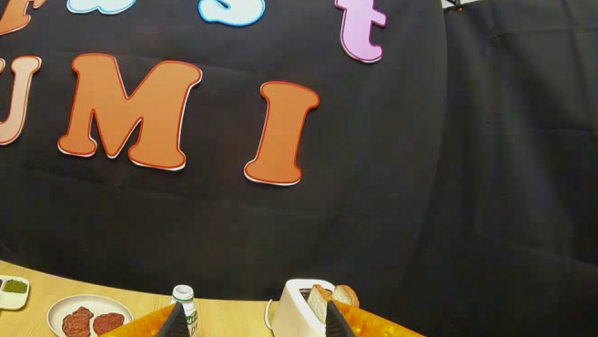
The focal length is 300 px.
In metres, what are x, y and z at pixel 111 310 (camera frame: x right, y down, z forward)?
(-0.429, 0.382, 0.507)

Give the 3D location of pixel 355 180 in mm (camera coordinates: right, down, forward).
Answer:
(173, 41, 879)

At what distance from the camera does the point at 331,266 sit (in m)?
0.90

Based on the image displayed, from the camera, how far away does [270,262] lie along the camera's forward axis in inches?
32.77

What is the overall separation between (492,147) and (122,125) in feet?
3.56

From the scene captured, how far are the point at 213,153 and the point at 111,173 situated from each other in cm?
28.8

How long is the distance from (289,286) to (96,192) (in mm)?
579

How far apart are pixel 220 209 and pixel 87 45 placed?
2.155 ft

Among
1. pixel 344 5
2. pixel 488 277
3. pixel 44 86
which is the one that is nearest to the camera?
pixel 44 86

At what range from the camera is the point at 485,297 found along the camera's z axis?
66.0 centimetres

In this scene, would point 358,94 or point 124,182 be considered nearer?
point 124,182

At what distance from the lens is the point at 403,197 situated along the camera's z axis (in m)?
0.94

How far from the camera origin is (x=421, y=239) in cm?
93.8

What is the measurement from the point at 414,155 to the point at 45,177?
45.71 inches

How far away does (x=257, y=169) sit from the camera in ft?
2.55

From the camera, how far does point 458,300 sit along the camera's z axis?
0.73 metres

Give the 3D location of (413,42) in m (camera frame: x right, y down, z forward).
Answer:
(0.428, -0.509, 0.907)

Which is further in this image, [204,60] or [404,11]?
[404,11]

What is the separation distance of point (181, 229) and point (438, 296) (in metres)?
0.84

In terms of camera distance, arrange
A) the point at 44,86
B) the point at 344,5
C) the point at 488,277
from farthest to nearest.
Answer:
the point at 344,5 > the point at 488,277 > the point at 44,86

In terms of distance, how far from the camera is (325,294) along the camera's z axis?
0.52 metres

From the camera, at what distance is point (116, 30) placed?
0.60m
